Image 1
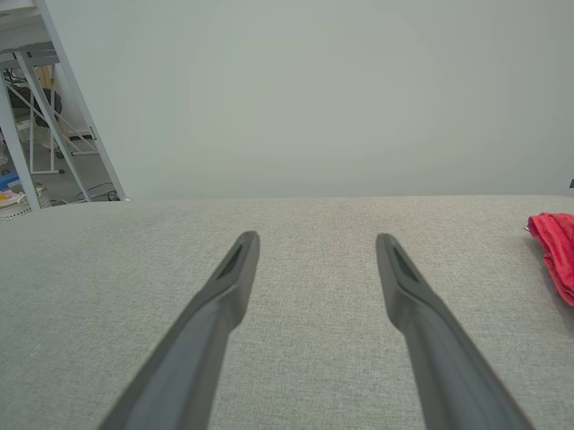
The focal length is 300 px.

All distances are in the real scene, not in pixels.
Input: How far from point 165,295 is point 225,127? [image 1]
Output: Around 49.8 centimeters.
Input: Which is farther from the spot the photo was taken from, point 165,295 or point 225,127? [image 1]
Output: Point 225,127.
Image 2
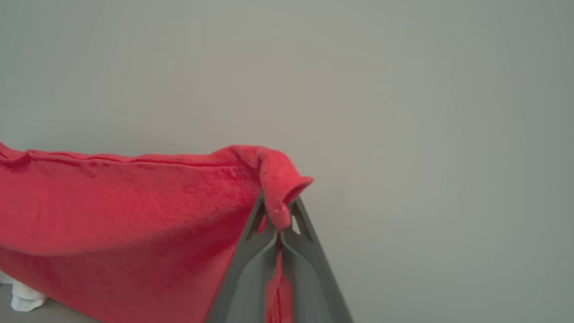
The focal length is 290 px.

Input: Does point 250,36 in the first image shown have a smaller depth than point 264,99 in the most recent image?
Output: No.
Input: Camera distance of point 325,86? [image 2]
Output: Around 28.8 centimeters.
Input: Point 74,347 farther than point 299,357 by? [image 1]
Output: Around 4.1 centimeters.
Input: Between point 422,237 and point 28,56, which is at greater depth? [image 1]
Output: Point 28,56.
